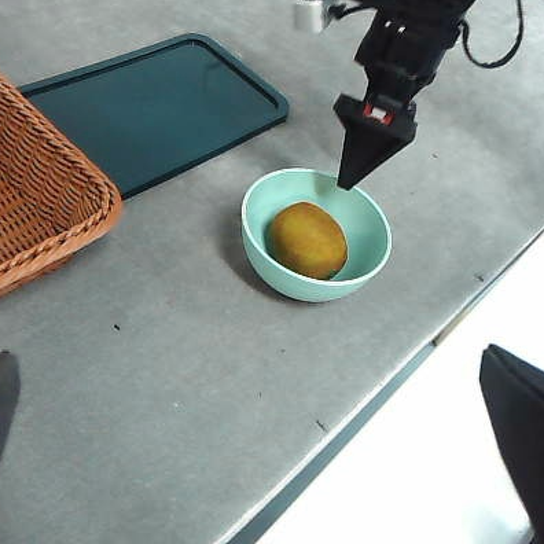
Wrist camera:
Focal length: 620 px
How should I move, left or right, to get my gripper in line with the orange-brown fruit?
Right for the orange-brown fruit.
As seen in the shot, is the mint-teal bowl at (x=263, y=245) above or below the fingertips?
In the shot, the mint-teal bowl at (x=263, y=245) is above the fingertips.
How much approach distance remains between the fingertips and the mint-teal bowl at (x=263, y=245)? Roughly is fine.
Roughly 37 centimetres ahead of the tips.
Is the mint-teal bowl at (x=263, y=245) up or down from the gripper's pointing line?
It's down in the gripper's frame.
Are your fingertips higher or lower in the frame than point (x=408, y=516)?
In the frame, the fingertips appear higher than point (x=408, y=516).
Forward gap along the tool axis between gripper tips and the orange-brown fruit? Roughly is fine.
34 centimetres ahead.
